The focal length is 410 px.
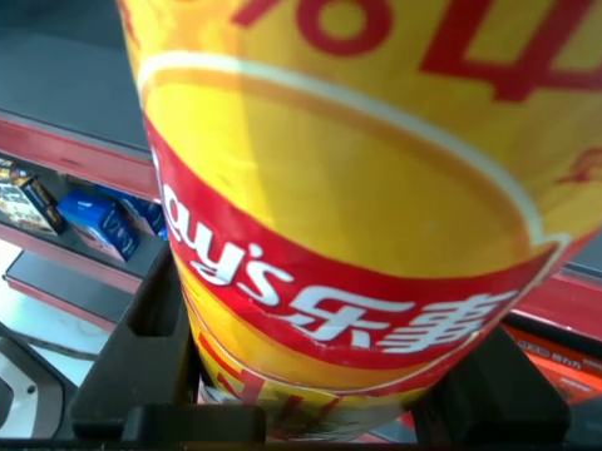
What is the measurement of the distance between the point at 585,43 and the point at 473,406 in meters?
0.063

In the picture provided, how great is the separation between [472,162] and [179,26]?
30 millimetres

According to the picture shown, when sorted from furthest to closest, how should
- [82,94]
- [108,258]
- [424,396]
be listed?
[108,258] > [82,94] > [424,396]

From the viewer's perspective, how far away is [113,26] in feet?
1.424

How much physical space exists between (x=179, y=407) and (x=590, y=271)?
290mm

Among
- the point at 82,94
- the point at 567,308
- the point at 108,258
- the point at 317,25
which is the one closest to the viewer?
the point at 317,25

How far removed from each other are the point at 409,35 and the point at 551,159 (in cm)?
1.8

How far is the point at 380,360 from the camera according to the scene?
6.4 cm

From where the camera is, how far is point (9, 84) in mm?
398

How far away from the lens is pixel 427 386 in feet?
0.260

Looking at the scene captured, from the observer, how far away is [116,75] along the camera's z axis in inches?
15.44

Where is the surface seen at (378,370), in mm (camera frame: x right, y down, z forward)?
(12, 23, 66)

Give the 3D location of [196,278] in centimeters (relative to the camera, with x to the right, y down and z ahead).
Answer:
(-1.6, 0.8, 6.2)

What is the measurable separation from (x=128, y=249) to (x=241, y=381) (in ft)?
2.287

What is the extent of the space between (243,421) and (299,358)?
16 millimetres

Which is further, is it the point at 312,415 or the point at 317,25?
the point at 312,415

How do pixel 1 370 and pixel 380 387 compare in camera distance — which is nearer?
pixel 380 387

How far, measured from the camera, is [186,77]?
0.039 metres

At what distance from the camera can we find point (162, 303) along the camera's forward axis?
9.0 cm

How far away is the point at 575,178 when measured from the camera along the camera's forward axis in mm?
42

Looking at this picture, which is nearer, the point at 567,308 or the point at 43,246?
the point at 567,308

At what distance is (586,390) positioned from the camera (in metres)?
0.557

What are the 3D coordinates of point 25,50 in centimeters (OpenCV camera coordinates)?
(-30.1, -19.2, 42.5)
